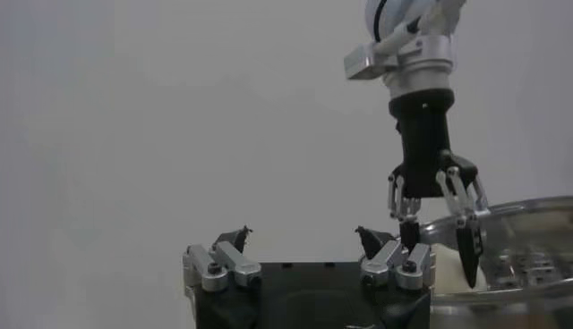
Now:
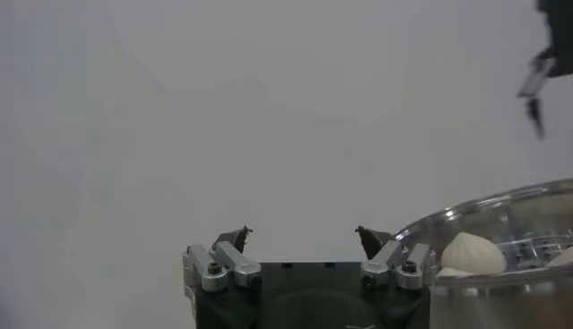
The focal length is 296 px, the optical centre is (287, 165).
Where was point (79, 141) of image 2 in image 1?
[69, 136]
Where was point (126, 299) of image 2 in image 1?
[109, 296]
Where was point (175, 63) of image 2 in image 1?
[170, 63]
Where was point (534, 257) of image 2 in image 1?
[511, 274]
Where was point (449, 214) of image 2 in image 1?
[432, 226]
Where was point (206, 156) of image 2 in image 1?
[197, 156]
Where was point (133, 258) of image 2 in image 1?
[119, 256]
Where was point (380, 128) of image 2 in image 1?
[371, 137]
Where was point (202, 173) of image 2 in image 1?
[192, 174]
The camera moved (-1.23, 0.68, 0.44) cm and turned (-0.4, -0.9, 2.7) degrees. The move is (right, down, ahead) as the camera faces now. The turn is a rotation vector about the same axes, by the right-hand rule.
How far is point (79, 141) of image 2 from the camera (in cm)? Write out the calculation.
Match in image 1: (69, 136)
Lens distortion: small
Corrected for the turn = (69, 136) rotated by (0.4, 0.9, -2.7) degrees = (75, 144)
Disparity in x = 75 − 79 = -4 px, too small to triangulate
Depth ≈ 68.2 cm
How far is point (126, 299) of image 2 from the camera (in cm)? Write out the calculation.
Match in image 1: (109, 296)
Lens distortion: small
Corrected for the turn = (109, 296) rotated by (0.4, 0.9, -2.7) degrees = (122, 300)
Disparity in x = 122 − 126 = -4 px, too small to triangulate
Depth ≈ 68.0 cm
